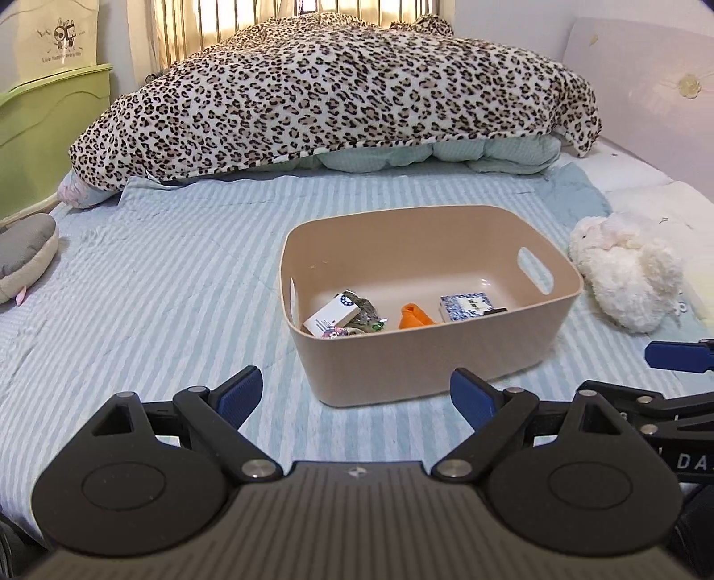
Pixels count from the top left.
- viewer distance to the surface at (218,57): 26.4 inches.
- estimated depth of the surface at (97,301): 16.3 inches.
- closest to lens, the surface at (368,281) or the surface at (500,139): The surface at (368,281).
- depth reading for the surface at (441,99): 25.5 inches.
